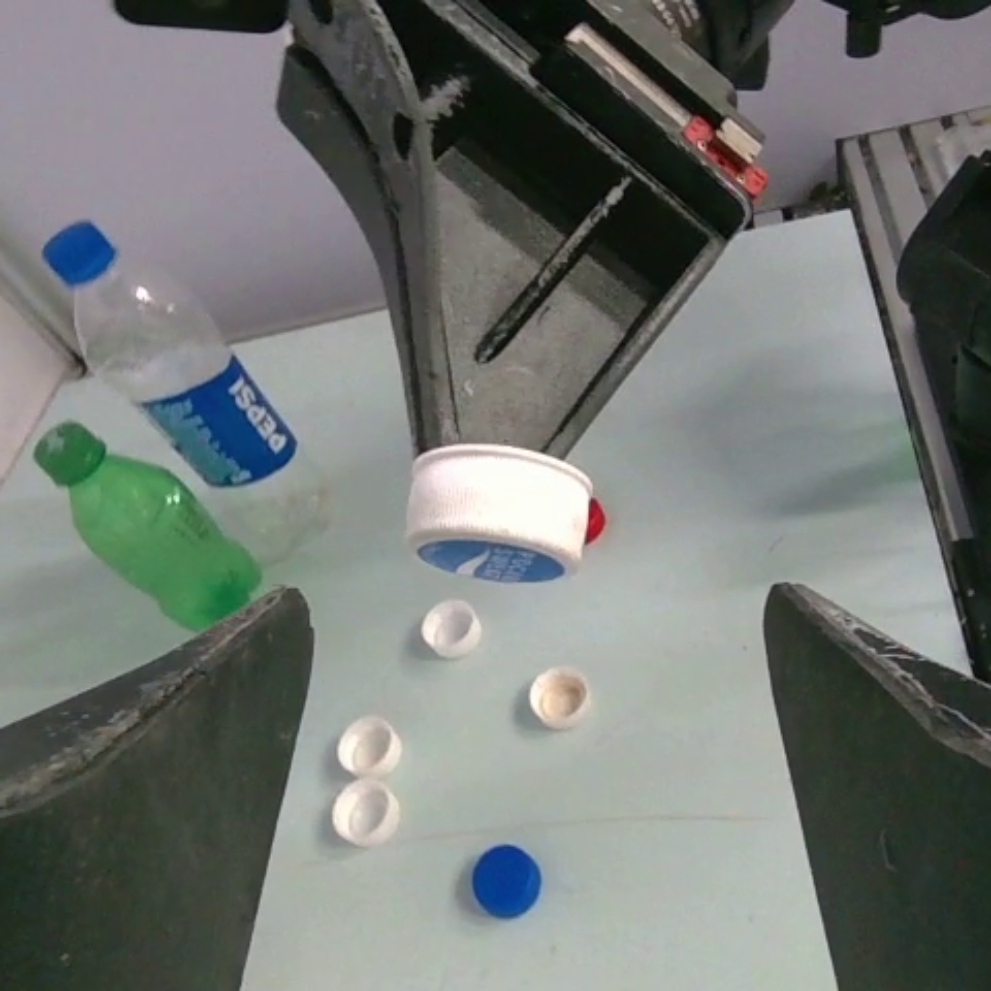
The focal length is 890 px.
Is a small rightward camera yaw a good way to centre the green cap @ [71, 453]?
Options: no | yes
no
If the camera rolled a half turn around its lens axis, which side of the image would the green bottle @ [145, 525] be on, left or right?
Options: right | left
right
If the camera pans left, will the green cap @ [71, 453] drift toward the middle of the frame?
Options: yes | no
yes
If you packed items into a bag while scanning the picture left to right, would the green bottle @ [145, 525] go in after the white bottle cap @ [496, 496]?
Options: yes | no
no
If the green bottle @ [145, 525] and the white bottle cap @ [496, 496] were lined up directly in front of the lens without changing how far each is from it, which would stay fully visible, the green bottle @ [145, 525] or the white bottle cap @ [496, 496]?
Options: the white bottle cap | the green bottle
the white bottle cap
